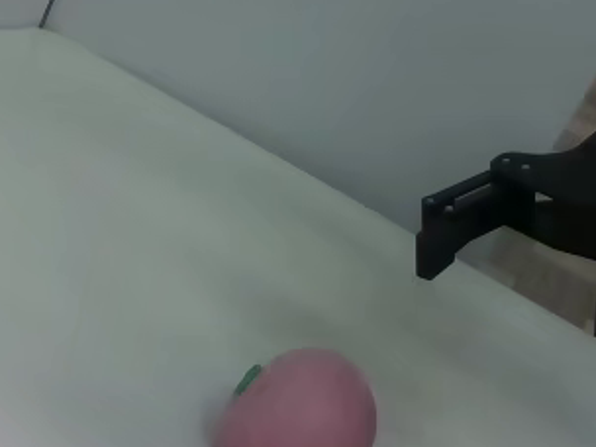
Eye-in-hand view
Measure the point at (108, 416) to the point at (475, 108), straight line. [centimetres] -> 45 cm.
Is the point at (226, 197) or the point at (108, 308) the nearer one? -> The point at (108, 308).
Guess how far the point at (99, 285) is from the lens. [centimetres] -> 53 cm.
Based on this photo, what's the distance between the point at (349, 267) and the point at (226, 197), in centimetres? -> 9 cm.
Which object lies further away from the lens, the point at (108, 416) or the point at (102, 134)? -> The point at (102, 134).
From the camera's point of view, which is nearer: the point at (475, 108) or the point at (349, 267)? -> The point at (349, 267).
how far the point at (102, 134) from the point at (99, 285)
[centimetres] -> 21 cm.
